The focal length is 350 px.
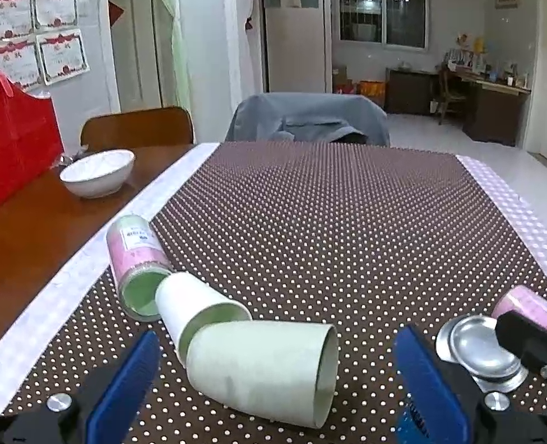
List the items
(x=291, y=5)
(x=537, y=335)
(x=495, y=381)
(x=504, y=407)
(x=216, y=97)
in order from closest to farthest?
(x=504, y=407) < (x=537, y=335) < (x=495, y=381) < (x=216, y=97) < (x=291, y=5)

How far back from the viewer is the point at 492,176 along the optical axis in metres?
0.668

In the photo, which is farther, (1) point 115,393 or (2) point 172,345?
(2) point 172,345

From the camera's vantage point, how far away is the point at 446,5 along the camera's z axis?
12.624ft

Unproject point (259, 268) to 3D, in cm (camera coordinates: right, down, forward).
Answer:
(-1.8, 5.7, 42.2)

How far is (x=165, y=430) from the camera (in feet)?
0.763

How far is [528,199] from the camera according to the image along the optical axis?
2177 mm

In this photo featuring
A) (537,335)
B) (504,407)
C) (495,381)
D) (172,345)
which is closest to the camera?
(504,407)

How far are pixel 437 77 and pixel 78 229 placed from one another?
192.09 inches

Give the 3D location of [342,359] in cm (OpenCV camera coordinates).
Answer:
(6.4, 12.7, 29.7)

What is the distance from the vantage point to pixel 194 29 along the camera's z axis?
2130 millimetres

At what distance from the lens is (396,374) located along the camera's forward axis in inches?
10.88

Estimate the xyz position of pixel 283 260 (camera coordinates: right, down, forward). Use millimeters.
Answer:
(13, 49, 433)

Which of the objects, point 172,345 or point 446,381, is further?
point 172,345

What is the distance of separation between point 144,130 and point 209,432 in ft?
3.285

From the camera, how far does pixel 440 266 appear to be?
405mm

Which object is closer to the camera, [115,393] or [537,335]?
[115,393]

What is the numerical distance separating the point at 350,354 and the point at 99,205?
0.535 metres

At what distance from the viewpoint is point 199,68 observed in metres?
2.266

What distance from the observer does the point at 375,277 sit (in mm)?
396

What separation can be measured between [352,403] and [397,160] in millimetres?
603

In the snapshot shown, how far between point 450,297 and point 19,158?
3.281ft

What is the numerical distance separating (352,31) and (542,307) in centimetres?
513.3
